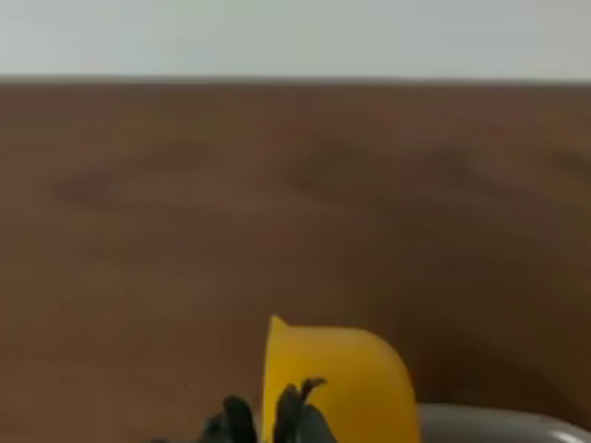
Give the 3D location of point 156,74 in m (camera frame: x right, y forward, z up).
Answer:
(-0.098, 0.498, 0.103)

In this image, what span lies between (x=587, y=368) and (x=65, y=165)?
0.322 meters

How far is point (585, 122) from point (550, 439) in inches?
10.55

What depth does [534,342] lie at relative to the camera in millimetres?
373

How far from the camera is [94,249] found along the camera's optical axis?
40.7 cm

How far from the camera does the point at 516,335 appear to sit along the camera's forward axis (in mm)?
375

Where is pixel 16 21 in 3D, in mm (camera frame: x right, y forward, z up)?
(-185, 462, 133)

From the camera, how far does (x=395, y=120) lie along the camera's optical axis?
18.75 inches

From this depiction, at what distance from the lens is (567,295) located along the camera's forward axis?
39.1 centimetres

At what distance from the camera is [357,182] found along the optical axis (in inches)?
17.38

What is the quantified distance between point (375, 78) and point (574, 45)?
131mm

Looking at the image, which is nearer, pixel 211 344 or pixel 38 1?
pixel 211 344

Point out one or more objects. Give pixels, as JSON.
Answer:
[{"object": "yellow scoop", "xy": [348, 417]}]

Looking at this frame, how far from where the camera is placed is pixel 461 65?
1.626 ft

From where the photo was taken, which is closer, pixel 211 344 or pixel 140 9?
pixel 211 344

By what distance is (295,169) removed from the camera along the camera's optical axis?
1.469ft

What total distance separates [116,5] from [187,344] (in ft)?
0.748

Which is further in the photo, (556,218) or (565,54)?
(565,54)
